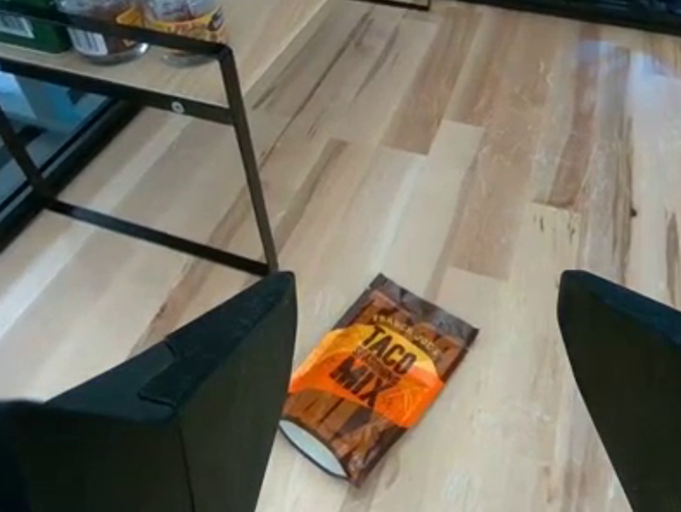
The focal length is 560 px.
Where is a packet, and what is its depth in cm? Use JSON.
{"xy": [374, 372], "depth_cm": 33.4}
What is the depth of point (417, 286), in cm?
39.4
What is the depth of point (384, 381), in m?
0.331
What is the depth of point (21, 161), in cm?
41.5
